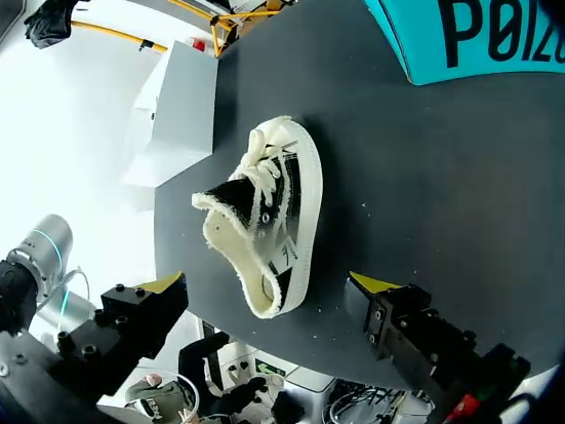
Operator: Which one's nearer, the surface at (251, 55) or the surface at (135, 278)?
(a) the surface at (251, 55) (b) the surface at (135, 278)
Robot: (a)
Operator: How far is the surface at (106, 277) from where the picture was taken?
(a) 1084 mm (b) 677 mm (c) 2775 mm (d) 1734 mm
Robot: (a)
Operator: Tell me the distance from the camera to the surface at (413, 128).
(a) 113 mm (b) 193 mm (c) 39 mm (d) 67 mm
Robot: (b)
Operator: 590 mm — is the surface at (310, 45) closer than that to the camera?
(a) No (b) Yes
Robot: (b)
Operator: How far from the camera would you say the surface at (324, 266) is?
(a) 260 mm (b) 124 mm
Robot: (a)
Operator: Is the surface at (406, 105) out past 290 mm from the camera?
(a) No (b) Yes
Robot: (a)
